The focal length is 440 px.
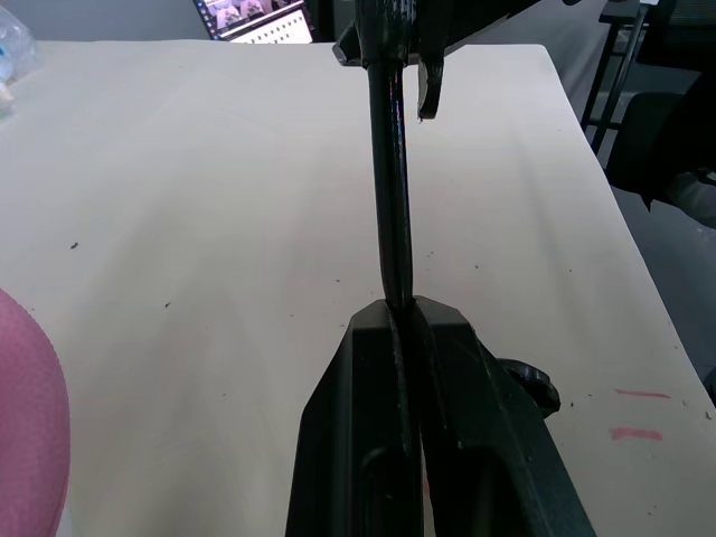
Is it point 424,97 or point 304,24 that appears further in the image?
point 304,24

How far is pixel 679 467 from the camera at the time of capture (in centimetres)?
15.9

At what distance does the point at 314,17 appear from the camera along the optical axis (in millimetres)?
904

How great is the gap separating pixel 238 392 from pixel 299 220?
0.399ft

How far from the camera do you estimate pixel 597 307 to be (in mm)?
215

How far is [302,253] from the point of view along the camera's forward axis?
0.840ft

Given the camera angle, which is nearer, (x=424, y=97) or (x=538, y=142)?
(x=424, y=97)

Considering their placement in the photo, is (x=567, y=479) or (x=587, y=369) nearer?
(x=567, y=479)

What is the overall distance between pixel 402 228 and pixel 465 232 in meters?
0.182

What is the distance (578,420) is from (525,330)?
0.047 meters

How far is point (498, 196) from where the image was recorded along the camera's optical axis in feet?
0.942

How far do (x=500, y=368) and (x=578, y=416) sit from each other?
13.3cm

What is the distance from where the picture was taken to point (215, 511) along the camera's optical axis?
0.520ft

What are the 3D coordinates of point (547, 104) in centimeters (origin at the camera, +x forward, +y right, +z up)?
(38.0, 16.4, 14.2)

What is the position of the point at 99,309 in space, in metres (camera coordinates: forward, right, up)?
(0.237, -0.142, -0.023)

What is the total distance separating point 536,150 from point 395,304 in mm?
283

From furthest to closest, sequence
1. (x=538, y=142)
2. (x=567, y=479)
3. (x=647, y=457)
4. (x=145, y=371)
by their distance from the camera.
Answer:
(x=538, y=142) → (x=145, y=371) → (x=647, y=457) → (x=567, y=479)

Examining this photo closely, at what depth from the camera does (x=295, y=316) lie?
0.730 ft

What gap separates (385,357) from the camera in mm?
71

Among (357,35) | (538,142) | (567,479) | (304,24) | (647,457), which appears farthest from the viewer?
(304,24)

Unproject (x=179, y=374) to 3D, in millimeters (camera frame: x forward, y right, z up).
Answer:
(203, -84, -50)

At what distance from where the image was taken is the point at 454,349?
6.9cm

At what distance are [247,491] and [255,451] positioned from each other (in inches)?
0.60
